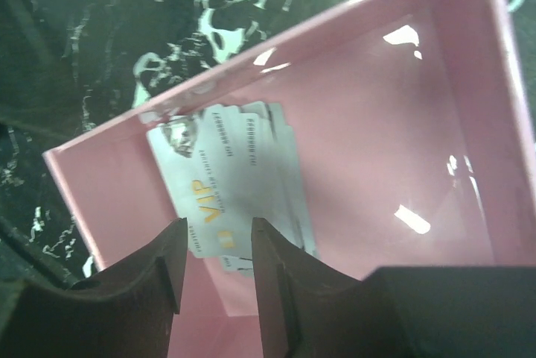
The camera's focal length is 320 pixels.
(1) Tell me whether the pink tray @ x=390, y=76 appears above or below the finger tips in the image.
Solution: above
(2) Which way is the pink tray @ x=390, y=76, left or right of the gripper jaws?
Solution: right
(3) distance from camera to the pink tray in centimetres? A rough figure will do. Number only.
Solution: 15
